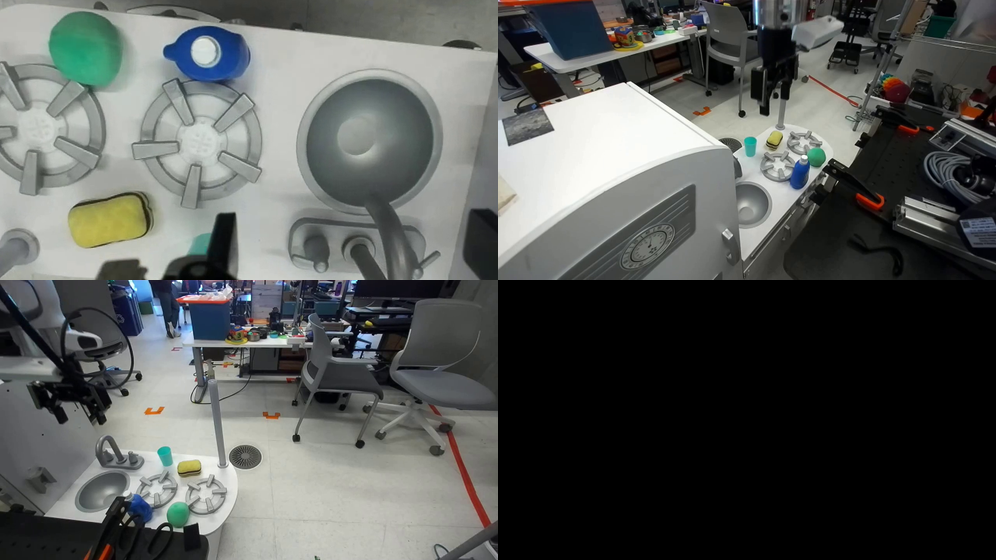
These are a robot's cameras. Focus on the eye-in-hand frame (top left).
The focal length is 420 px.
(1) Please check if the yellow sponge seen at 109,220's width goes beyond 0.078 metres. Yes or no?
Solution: No.
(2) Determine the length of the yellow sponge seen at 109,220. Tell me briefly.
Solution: About 0.088 metres.
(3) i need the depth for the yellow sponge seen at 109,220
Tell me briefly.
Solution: Somewhere near 0.463 metres.
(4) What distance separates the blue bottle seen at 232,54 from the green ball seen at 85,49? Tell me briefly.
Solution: About 0.149 metres, straight-line.
